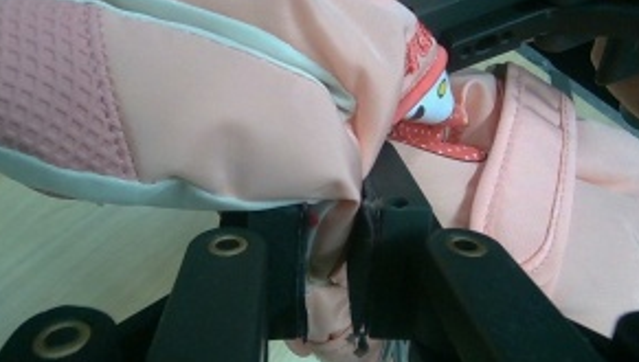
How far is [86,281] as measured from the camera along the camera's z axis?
0.912 ft

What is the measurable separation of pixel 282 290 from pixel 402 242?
0.86 inches

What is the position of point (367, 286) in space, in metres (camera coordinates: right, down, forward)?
(0.007, 0.017, 0.078)

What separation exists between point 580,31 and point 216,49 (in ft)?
0.290

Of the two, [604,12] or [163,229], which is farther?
[163,229]

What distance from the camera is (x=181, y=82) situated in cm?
6.5

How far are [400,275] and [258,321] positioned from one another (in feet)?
0.093

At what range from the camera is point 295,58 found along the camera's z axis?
77mm

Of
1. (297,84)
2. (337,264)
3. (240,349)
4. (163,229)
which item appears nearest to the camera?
(240,349)

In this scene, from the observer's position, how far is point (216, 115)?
6.8 cm

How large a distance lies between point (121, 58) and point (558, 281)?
0.090 m

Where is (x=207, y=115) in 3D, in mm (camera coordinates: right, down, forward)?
(-16, -9, 67)

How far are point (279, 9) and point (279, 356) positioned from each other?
26.2 cm

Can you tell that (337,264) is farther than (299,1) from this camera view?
Yes

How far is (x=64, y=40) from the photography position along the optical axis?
0.058 m

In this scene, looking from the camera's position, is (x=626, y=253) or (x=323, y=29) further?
(x=626, y=253)

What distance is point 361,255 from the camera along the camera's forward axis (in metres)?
0.082

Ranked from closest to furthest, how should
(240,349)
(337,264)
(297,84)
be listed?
(240,349), (297,84), (337,264)

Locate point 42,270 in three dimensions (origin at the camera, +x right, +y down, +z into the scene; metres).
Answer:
(-0.165, 0.054, 0.272)

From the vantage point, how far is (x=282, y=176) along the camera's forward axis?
2.97 inches

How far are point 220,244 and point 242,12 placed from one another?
36mm

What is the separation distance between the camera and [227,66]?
69mm

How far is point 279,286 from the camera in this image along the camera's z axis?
81 mm
